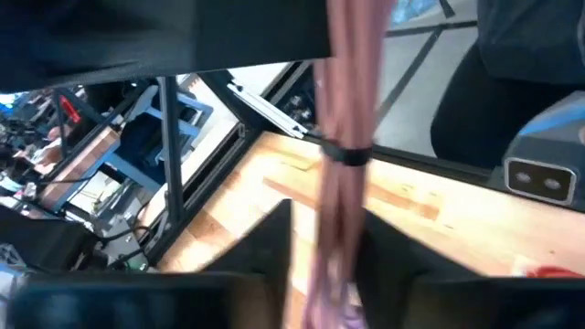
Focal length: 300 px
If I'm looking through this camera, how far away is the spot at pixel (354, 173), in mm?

75 millimetres or so.

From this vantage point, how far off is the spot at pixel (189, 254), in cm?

The camera is 47.0 centimetres from the spot at pixel (189, 254).

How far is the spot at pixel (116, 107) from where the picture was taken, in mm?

It's 1445 millimetres away.

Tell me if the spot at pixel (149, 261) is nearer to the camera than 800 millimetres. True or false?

true

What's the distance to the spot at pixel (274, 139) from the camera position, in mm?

544 millimetres.

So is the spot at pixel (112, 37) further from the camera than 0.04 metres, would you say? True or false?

true

